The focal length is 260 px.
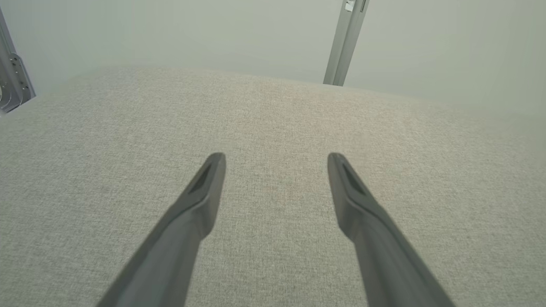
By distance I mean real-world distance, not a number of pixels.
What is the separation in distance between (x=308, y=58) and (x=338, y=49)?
9.5 cm

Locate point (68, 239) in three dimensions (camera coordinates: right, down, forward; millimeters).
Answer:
(-153, 65, 185)

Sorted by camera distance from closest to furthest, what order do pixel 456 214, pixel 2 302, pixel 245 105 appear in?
pixel 2 302
pixel 456 214
pixel 245 105

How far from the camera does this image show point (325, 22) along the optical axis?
2.324 feet

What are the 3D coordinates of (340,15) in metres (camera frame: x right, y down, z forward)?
(0.191, -0.389, 0.700)

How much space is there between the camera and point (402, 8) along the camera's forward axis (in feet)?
2.267

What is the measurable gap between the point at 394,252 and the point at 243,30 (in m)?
0.766

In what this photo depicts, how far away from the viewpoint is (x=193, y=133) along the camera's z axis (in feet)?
0.955

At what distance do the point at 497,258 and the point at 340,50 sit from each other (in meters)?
0.679

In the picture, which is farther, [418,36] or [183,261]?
[418,36]

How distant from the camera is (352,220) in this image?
8.1cm

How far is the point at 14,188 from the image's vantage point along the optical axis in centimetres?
21.1

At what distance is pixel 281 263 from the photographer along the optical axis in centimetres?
19.2

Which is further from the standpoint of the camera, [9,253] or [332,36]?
[332,36]

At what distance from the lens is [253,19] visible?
70.3 centimetres

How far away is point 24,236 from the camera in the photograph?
0.181 meters

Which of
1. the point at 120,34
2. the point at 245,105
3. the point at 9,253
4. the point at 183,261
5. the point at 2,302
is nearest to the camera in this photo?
the point at 183,261

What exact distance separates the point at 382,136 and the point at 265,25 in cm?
53.9

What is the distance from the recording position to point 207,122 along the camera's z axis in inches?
12.25

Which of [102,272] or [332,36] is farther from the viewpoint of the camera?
[332,36]

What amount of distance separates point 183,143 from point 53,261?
148 mm

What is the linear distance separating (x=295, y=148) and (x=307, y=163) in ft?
0.087

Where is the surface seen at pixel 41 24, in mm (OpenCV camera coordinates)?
(-691, -384, 704)
